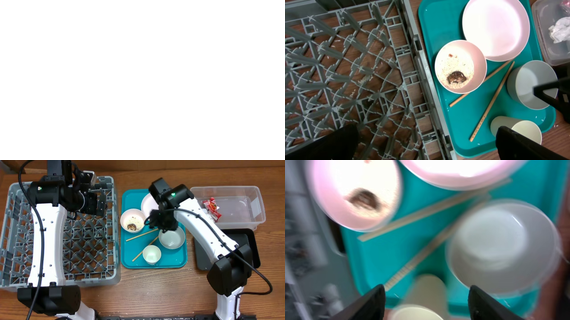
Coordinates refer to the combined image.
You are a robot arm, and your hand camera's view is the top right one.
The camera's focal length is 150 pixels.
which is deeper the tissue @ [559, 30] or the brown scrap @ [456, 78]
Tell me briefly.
Looks like the tissue.

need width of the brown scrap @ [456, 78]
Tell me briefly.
Around 0.028 meters, I'd say.

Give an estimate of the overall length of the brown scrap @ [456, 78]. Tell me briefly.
Roughly 0.044 meters at its longest.

